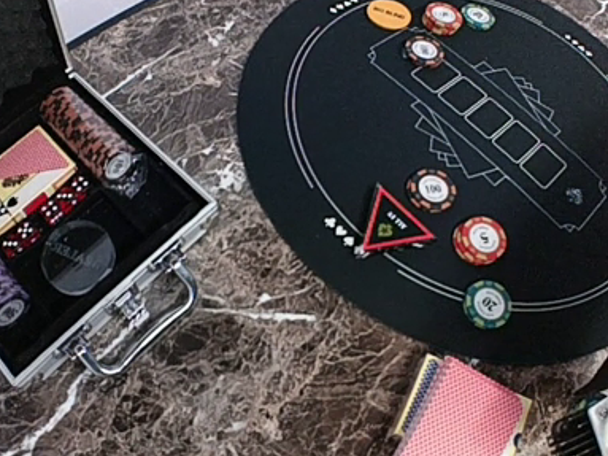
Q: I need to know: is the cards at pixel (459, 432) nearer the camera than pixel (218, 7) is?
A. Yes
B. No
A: A
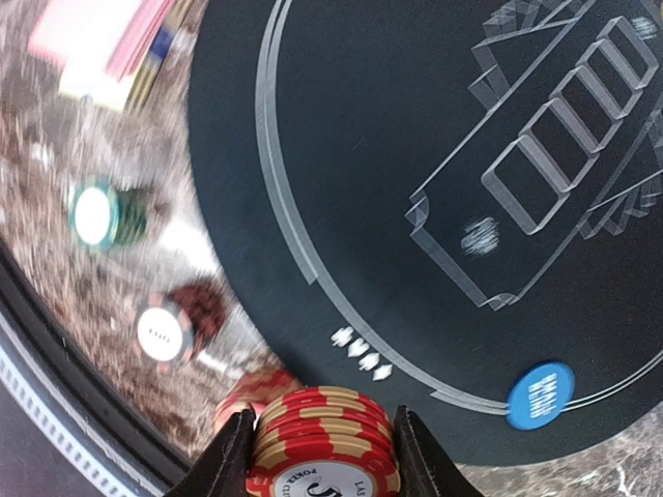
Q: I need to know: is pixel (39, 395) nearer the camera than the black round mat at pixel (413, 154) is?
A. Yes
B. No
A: B
